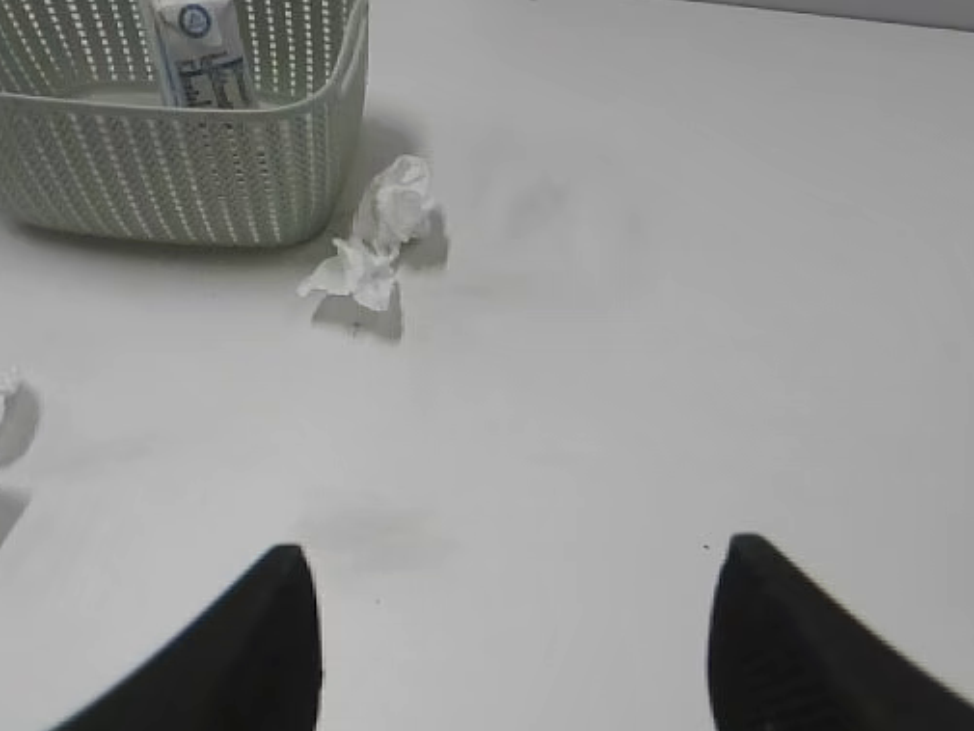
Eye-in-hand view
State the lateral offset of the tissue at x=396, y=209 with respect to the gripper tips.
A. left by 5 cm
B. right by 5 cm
A
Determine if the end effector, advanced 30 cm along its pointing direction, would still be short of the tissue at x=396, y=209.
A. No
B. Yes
B
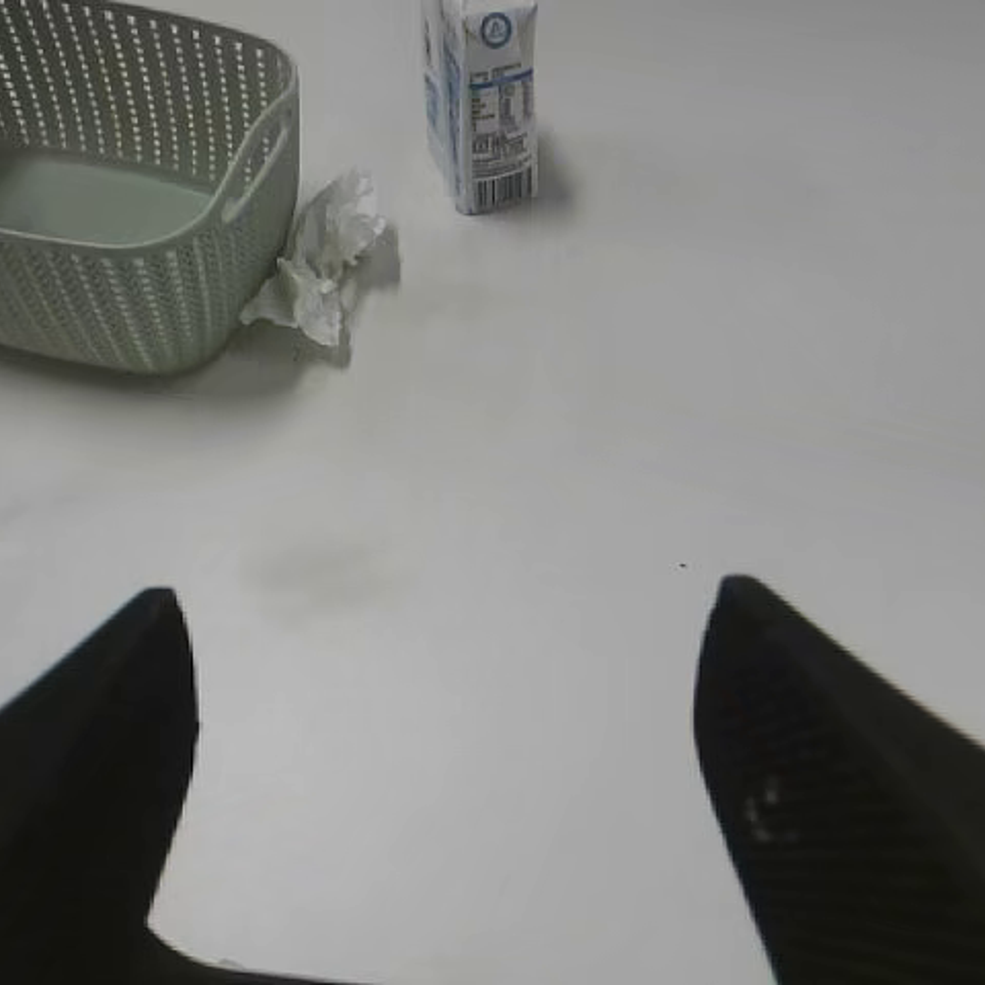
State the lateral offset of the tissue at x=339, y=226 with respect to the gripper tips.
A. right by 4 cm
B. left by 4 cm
B
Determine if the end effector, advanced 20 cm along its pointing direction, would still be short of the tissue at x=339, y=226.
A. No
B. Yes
B
